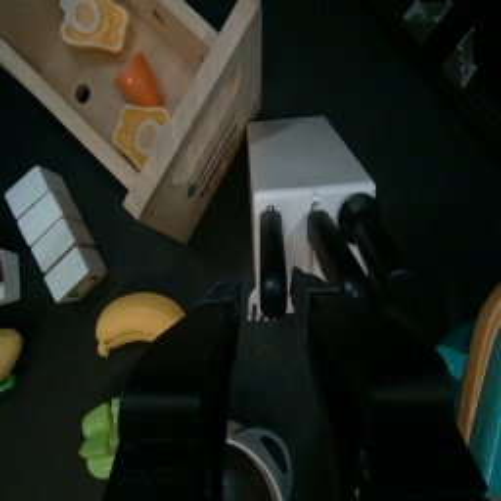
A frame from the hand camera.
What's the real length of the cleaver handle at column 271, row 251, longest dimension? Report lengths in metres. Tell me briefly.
0.052 meters or so.
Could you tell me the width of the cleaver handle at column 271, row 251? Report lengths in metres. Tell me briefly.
0.011 meters wide.
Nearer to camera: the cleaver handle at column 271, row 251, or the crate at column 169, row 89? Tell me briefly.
Going with the cleaver handle.
